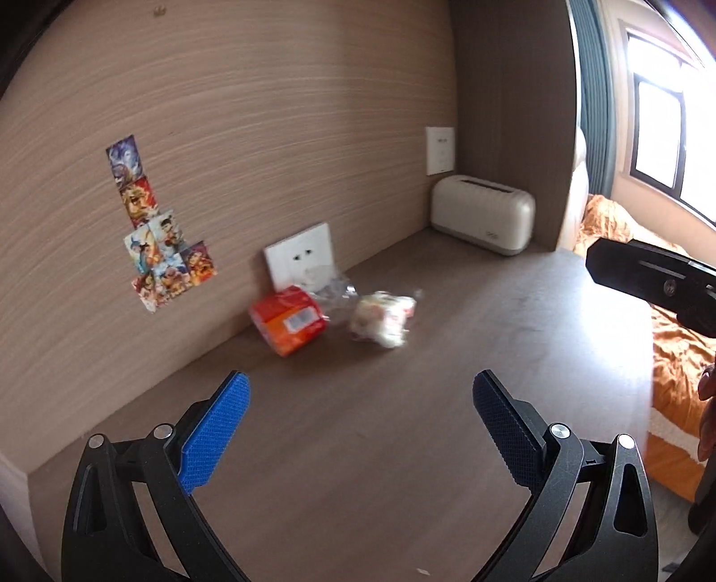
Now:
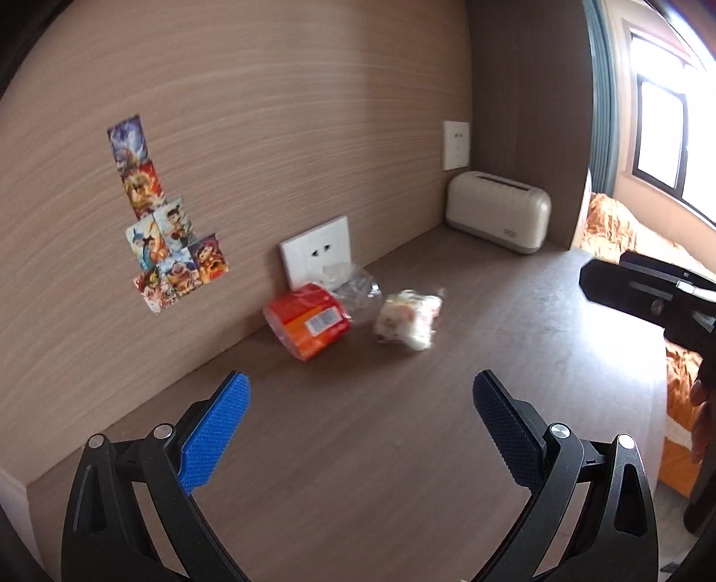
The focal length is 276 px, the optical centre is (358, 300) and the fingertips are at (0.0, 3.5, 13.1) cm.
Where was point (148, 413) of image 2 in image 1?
[143, 407]
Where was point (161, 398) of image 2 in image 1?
[155, 392]
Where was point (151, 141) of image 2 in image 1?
[145, 159]
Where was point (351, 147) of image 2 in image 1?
[331, 157]
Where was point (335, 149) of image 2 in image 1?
[315, 160]
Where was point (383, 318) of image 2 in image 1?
[356, 317]
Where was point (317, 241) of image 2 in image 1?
[298, 246]
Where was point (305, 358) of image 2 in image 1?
[284, 354]
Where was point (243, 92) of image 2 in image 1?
[227, 111]
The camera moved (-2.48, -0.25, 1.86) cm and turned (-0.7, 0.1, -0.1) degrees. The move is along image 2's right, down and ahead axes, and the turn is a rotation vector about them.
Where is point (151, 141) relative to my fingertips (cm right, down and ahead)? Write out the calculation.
Same point in image 1: (145, 159)
Lens distortion: too large to triangulate
Estimated depth ≈ 13.5 cm
Right of the camera ≈ -15.4 cm
Down from the camera ≈ -11.8 cm
From the fingertips = (right, down, depth) - fingertips = (-15.4, -11.8, 13.5) - (0.0, 3.5, 13.1) = (-15.4, -15.3, 0.4) cm
Between the fingers? no
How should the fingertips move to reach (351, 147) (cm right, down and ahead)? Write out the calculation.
Same point in image 1: (331, 157)
Lens distortion: too large to triangulate
Estimated depth ≈ 26.8 cm
Right of the camera ≈ -0.8 cm
Down from the camera ≈ -16.6 cm
From the fingertips = (right, down, depth) - fingertips = (-0.8, -16.6, 26.8) - (0.0, 3.5, 13.1) = (-0.8, -20.1, 13.7) cm
Between the fingers? no
